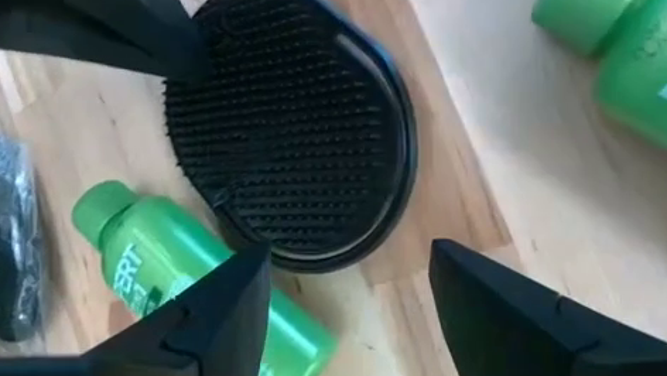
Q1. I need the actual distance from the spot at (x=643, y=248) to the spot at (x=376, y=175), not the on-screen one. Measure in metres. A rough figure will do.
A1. about 0.07 m

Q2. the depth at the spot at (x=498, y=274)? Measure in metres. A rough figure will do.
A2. about 0.09 m

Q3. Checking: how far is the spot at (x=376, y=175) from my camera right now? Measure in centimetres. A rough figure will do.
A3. about 13 cm

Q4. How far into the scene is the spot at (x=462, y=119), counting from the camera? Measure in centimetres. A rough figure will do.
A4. about 12 cm

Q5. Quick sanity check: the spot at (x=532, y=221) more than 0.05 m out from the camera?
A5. yes

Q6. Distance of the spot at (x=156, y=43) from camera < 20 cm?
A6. yes

